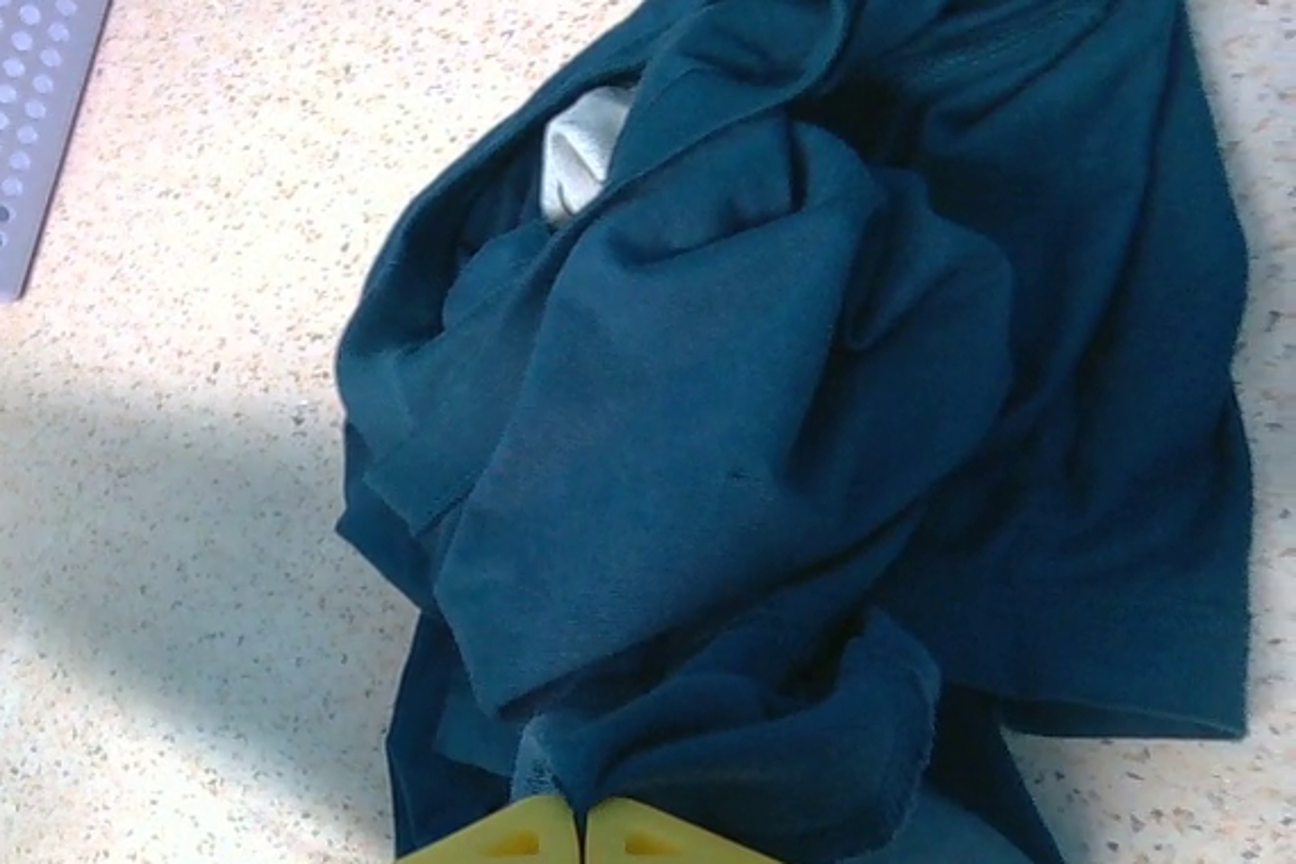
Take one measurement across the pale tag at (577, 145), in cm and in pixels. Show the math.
Actual size ≈ 4.1 cm
Opposite edges: (551, 222), (597, 89)
Size in the image = √((597 − 551)² + (222 − 89)²) = 141 px
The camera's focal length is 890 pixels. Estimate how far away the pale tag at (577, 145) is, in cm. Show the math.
Distance from the camera = focal length × actual size ÷ size in the image = 890 × 4.1 ÷ 141 = 25.9 cm
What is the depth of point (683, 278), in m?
0.175
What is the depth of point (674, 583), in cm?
16.5
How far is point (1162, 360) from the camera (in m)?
0.199
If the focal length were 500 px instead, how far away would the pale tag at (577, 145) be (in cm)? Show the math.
Distance from the camera = focal length × actual size ÷ size in the image = 500 × 4.1 ÷ 141 = 14.5 cm
